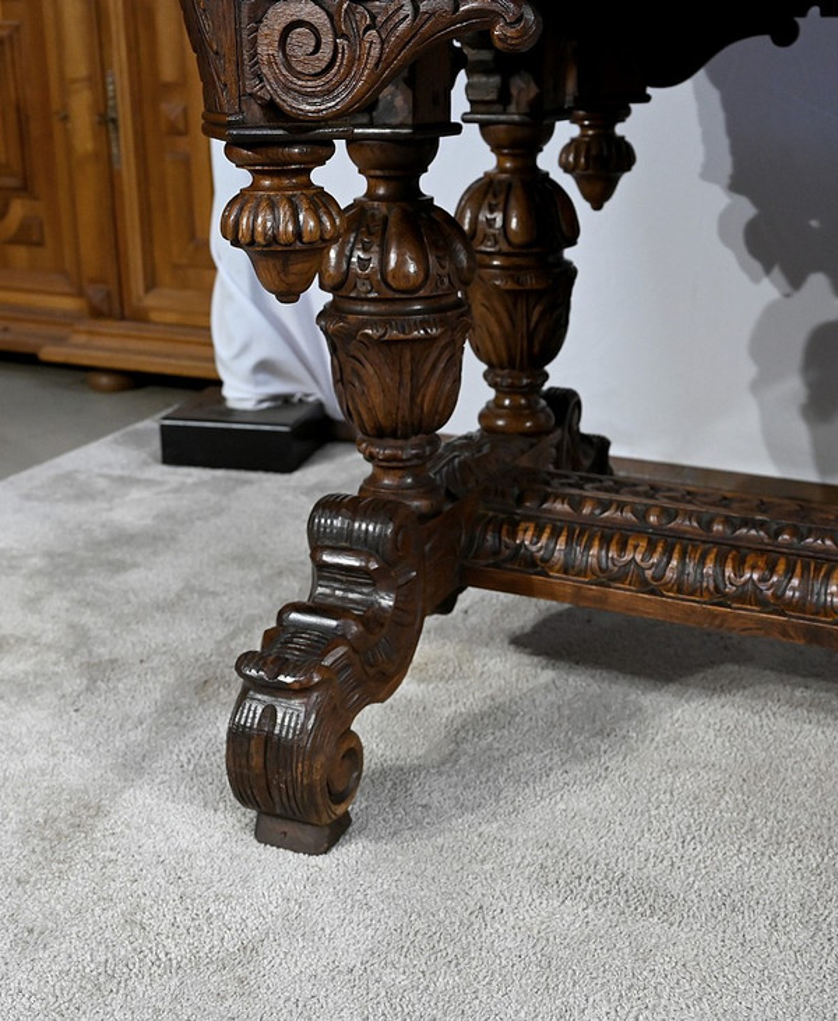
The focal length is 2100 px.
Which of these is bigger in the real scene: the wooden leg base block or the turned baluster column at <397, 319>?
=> The turned baluster column
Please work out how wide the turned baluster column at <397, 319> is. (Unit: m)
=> Roughly 0.13 meters
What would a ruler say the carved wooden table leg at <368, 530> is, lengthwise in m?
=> Roughly 0.65 meters
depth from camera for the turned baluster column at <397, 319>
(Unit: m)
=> Roughly 1.88 meters
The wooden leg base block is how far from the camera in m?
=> Roughly 1.80 meters
